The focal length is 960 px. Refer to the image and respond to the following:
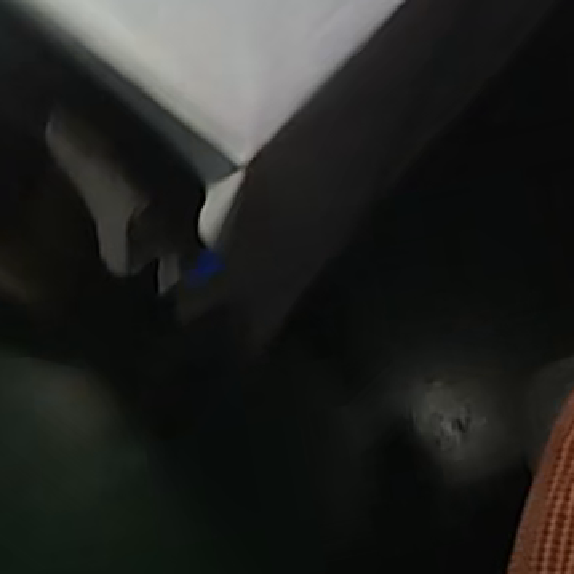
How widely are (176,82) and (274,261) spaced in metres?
0.420

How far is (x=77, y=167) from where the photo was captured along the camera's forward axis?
1134 mm

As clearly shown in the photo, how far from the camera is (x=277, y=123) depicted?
0.717m

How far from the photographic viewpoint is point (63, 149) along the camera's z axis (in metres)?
1.155

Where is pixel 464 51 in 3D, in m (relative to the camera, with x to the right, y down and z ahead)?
(0.193, -0.256, 1.026)

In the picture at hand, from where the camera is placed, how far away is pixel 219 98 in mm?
728

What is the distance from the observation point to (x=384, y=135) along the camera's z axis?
108.0 cm

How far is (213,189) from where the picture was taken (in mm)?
739

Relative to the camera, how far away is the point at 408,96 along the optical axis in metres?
1.052

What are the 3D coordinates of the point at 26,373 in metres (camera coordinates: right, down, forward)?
(-0.408, 0.133, 1.501)

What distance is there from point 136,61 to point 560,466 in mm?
436

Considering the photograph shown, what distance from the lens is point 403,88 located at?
1.039 metres

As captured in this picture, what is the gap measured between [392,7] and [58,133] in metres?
0.517

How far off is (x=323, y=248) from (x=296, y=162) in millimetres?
131

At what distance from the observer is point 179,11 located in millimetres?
770

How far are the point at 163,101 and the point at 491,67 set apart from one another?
1.550 feet

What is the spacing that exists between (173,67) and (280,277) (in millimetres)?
443

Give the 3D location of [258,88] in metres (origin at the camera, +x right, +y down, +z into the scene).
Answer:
(-0.022, -0.155, 0.732)
